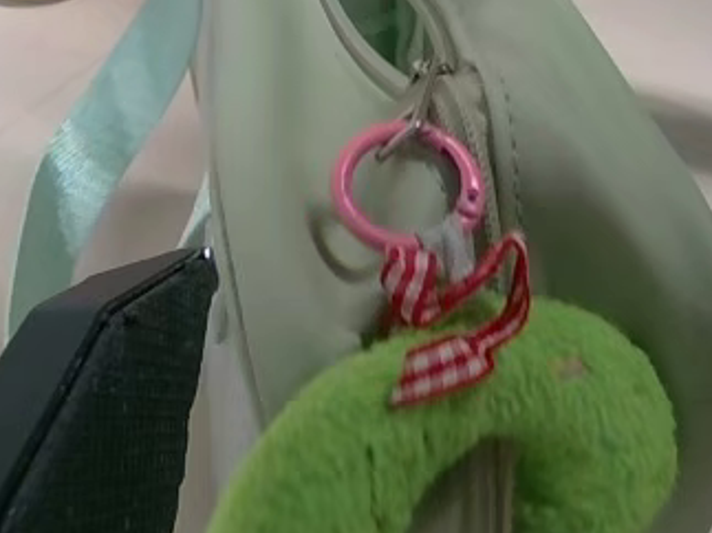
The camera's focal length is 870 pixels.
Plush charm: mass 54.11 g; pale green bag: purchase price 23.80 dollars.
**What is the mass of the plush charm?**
54.11 g

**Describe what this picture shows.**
A fuzzy green plush charm with a red and white checked ribbon hangs from a pink ring on the zipper of a pale green bag, with a dark gripper finger at the left.

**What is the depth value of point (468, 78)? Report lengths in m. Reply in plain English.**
Estimated at 0.148m.

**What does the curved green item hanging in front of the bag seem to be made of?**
Soft, fuzzy plush fabric

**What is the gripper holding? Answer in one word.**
Nothing

